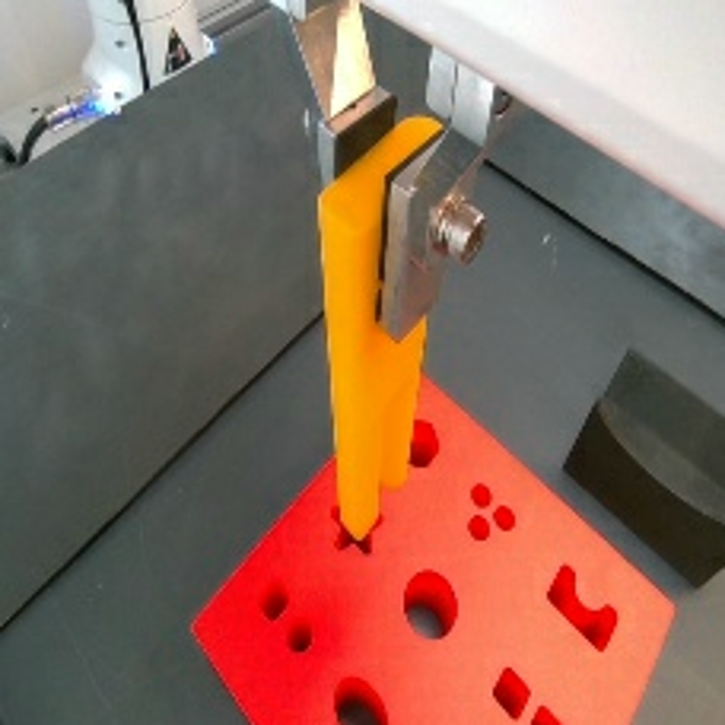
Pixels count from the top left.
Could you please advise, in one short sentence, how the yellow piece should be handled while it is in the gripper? Please keep a steady grip on it and move it slowly so it doesn't slip or tilt.
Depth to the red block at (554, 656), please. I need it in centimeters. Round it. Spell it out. Thirty-one centimetres
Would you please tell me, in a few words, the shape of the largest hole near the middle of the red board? Round, like a circle.
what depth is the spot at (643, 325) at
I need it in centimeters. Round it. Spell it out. Fifty-two centimetres
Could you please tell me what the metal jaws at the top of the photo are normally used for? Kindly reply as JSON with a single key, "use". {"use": "gripping and holding objects"}
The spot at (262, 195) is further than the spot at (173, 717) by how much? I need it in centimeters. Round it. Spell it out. Fourteen centimetres
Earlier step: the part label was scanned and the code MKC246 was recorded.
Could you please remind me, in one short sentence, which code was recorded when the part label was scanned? The recorded code was MKC246.
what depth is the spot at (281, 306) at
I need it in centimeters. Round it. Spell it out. Forty-eight centimetres
